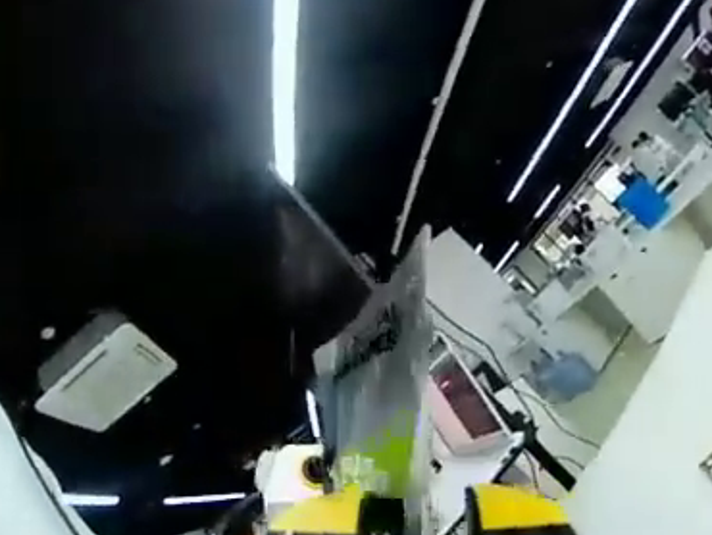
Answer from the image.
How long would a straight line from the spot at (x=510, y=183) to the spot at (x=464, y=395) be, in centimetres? 489.4
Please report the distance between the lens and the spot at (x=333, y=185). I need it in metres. 3.402
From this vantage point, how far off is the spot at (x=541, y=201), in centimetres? 555.6
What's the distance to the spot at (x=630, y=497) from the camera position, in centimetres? 37.5
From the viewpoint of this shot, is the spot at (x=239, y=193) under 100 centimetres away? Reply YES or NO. NO
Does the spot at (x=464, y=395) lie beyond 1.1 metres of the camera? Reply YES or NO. NO
